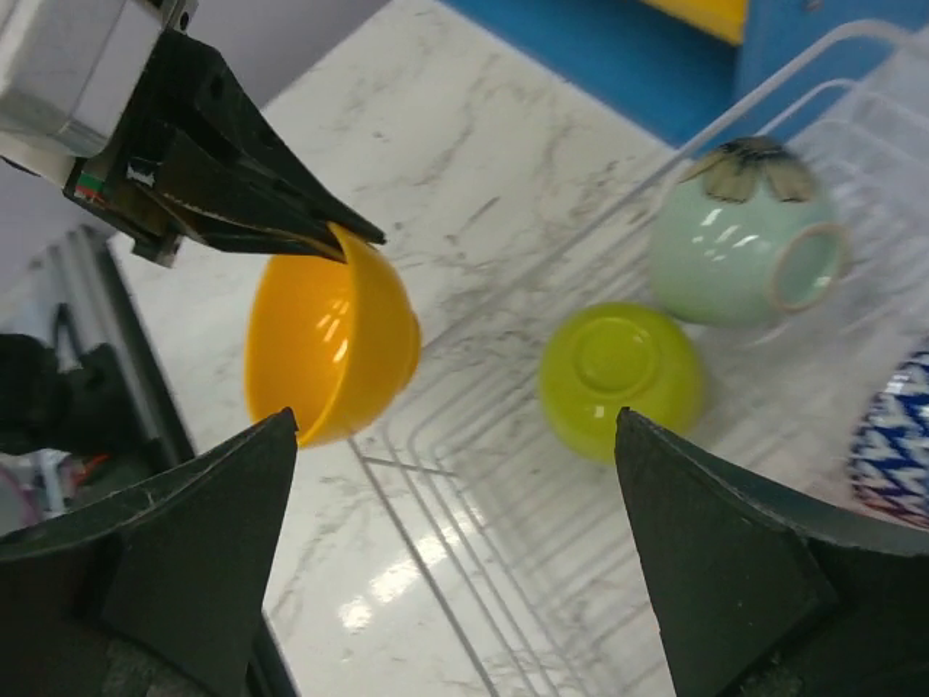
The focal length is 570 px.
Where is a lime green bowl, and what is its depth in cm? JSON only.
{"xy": [620, 355], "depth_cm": 34.1}
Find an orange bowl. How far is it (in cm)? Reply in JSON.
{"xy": [334, 327], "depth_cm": 30.6}
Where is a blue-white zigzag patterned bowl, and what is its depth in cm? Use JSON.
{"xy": [889, 463], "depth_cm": 26.3}
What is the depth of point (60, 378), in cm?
49.8
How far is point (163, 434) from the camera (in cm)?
53.8
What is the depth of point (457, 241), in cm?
51.5
